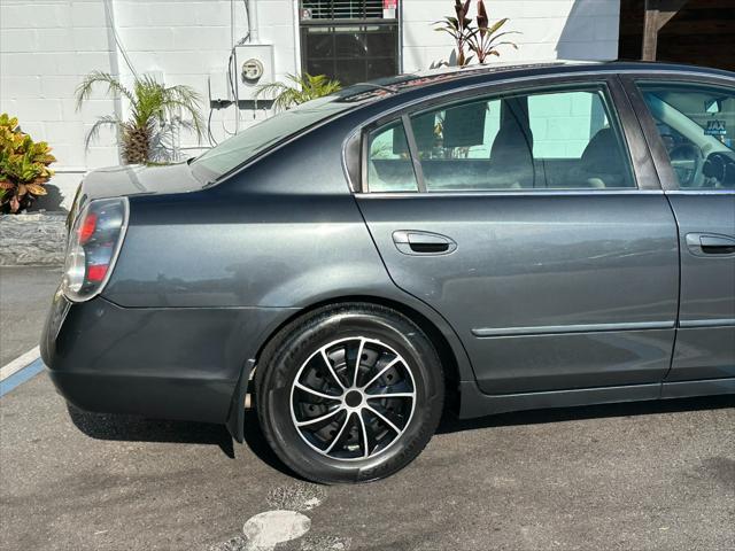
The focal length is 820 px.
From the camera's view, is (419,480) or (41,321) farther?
(41,321)

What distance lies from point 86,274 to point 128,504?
94 cm

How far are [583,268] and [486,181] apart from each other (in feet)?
1.73

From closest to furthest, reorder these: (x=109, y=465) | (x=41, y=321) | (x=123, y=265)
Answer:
(x=123, y=265), (x=109, y=465), (x=41, y=321)

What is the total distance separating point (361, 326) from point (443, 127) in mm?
913

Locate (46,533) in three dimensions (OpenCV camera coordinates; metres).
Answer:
(-1.19, 0.96, 3.03)

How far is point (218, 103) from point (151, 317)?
20.3 ft

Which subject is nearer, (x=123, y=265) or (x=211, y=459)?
(x=123, y=265)

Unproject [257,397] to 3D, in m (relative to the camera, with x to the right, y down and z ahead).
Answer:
(-0.43, 0.48, 3.20)

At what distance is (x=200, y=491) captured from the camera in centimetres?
332

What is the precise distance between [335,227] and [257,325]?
1.55ft

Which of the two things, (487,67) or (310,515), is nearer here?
(310,515)

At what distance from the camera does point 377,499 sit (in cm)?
323

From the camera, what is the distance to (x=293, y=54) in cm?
873

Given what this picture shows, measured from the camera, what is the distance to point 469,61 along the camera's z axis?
27.5 feet

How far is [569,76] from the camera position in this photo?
3451 millimetres

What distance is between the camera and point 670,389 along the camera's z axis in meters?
3.52

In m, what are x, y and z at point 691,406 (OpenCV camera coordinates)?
(1.61, 0.65, 4.05)

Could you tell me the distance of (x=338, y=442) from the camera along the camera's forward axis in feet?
10.8

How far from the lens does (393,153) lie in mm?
3309

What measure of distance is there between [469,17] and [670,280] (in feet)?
19.3

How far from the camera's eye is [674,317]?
3369mm

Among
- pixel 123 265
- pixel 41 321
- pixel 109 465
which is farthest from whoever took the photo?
pixel 41 321
